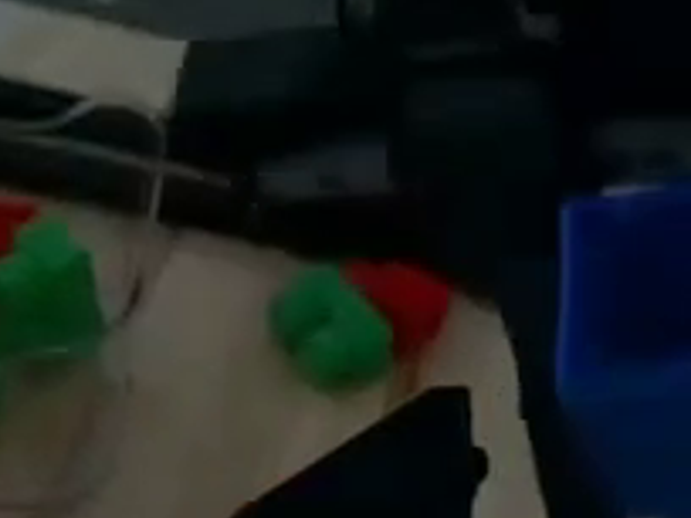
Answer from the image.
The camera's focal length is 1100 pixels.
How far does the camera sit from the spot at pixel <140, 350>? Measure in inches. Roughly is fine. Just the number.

23

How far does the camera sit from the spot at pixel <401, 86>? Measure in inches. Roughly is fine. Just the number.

7

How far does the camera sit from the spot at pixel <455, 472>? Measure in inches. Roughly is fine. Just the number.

4

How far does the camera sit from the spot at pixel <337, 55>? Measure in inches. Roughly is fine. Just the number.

8

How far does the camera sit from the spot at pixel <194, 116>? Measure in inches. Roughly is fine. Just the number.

8

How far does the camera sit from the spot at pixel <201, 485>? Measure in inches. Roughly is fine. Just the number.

20

